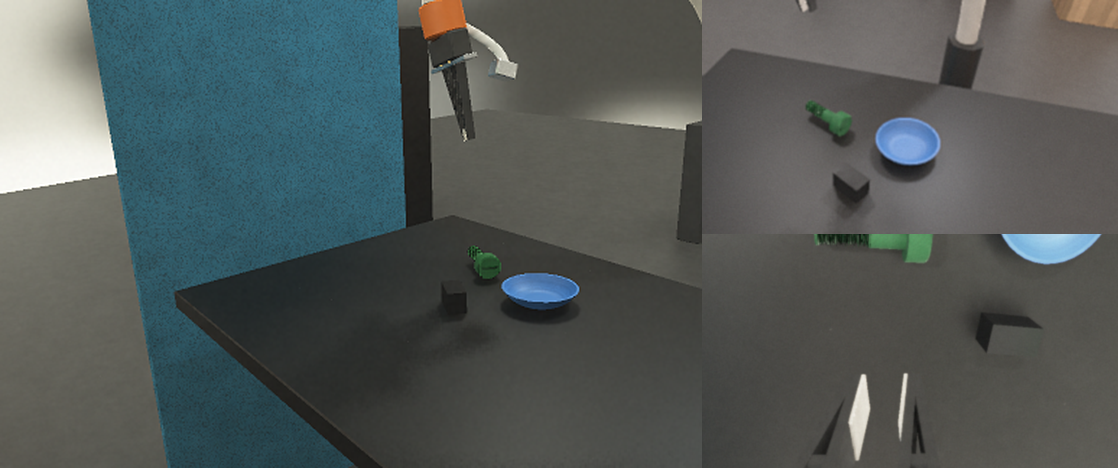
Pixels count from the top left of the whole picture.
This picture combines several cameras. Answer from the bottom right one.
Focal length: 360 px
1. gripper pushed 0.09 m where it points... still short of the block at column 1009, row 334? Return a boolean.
True
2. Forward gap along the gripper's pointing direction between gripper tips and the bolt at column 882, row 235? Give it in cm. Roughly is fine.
18 cm.
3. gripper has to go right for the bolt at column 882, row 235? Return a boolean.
False
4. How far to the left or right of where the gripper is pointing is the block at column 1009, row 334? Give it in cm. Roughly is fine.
8 cm to the right.
